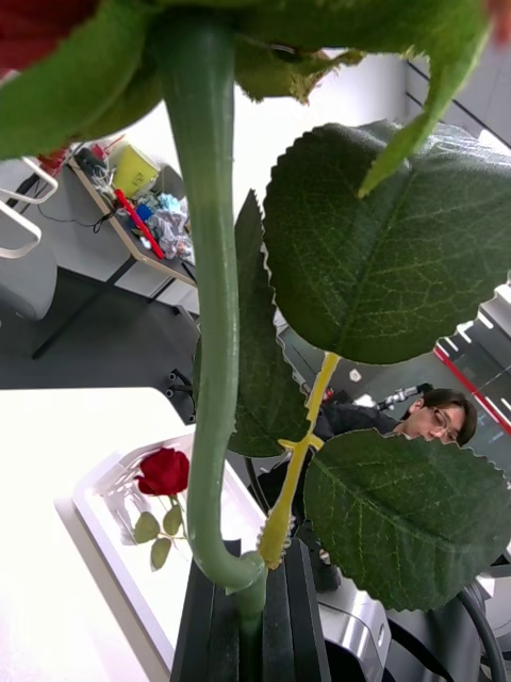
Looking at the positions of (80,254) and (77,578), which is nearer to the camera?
(77,578)

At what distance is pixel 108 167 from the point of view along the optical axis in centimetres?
220.3

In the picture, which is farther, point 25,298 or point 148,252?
point 148,252

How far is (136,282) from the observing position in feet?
10.80

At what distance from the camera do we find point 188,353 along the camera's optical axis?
3.54 metres

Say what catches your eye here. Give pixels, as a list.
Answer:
- leafy rose stem [208,320]

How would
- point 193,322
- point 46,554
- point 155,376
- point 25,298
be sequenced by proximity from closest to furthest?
1. point 46,554
2. point 25,298
3. point 155,376
4. point 193,322

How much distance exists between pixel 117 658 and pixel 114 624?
1.39 inches

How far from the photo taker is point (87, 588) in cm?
51.1

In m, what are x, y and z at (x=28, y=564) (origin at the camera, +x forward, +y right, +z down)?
(0.474, -0.258, 0.256)

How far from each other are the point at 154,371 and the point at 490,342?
3820mm

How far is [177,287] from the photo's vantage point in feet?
12.41

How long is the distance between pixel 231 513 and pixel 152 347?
2.36m

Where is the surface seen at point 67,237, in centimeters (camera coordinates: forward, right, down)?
(241.8, -107.8, -60.7)

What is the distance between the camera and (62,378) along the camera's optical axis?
6.446 ft

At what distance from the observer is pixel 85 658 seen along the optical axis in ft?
1.49

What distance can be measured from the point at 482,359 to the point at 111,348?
4.06 meters

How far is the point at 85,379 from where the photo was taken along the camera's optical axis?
82.76 inches
